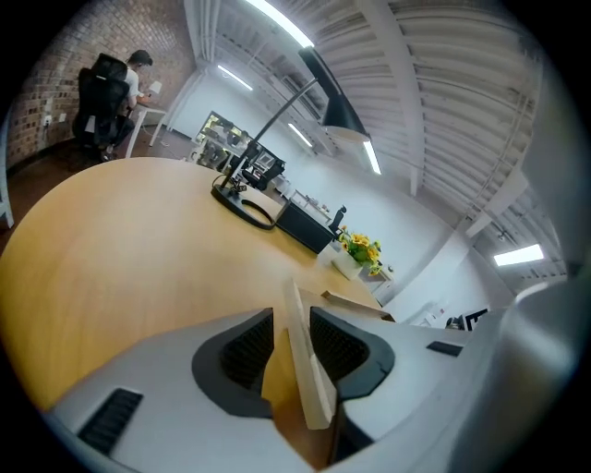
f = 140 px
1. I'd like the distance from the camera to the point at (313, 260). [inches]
18.3
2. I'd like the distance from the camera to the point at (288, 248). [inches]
16.7
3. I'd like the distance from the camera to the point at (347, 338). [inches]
2.5
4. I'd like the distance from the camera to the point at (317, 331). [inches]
3.6
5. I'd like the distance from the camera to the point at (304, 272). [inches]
13.9
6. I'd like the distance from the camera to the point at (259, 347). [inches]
3.2
